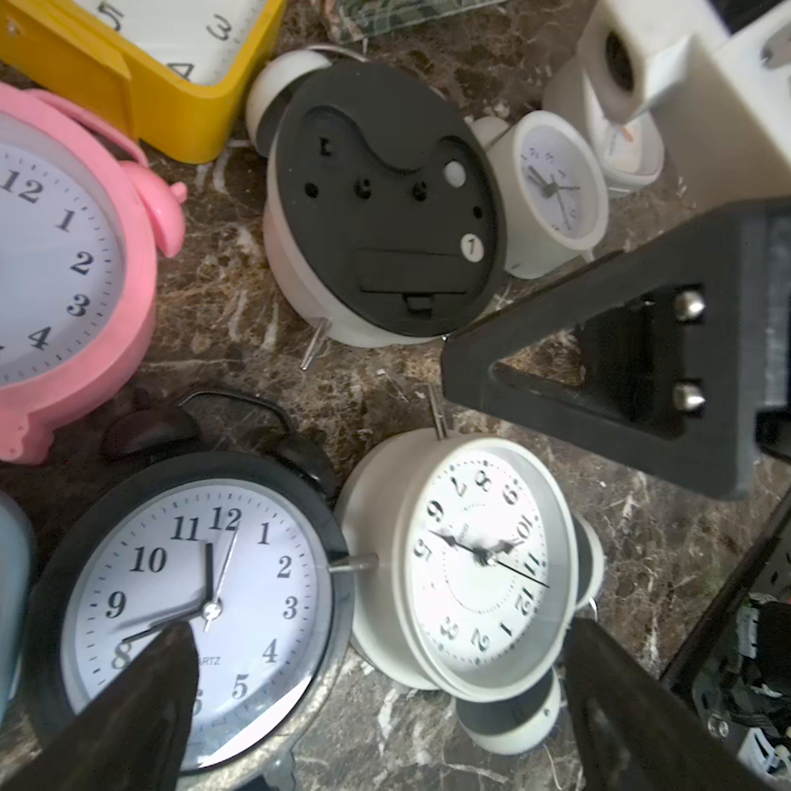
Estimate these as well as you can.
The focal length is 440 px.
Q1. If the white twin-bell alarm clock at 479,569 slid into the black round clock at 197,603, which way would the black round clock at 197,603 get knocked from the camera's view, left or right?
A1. left

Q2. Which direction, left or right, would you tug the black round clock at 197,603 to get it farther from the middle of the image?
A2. left

